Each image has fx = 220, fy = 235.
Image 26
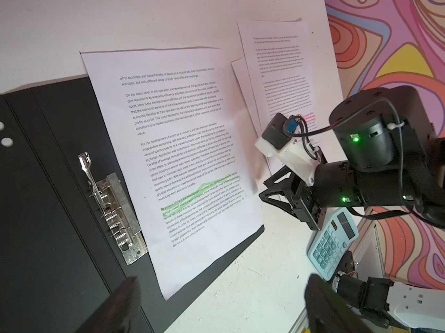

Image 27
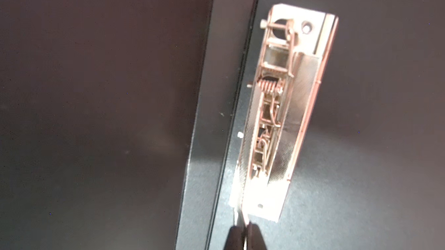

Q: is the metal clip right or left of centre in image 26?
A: left
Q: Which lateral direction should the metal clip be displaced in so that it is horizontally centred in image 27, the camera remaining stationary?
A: left
